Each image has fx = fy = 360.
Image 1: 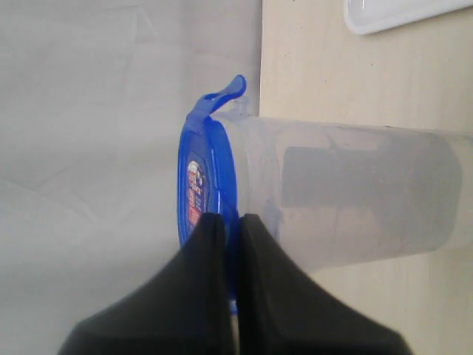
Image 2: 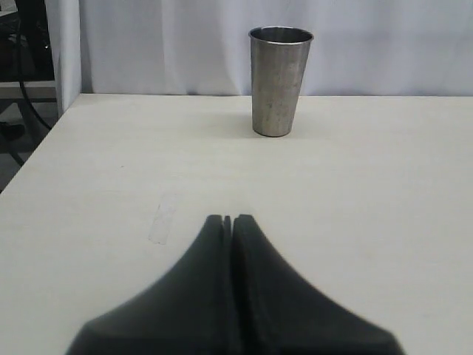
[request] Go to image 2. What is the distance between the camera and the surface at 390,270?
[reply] 33.9 cm
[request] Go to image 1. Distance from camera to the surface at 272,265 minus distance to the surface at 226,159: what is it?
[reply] -4.3 cm
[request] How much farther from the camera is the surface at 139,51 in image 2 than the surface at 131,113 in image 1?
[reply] 12.7 cm
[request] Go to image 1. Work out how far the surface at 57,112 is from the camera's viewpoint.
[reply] 47.3 cm
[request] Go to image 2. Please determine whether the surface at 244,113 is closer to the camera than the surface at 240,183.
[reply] Nope
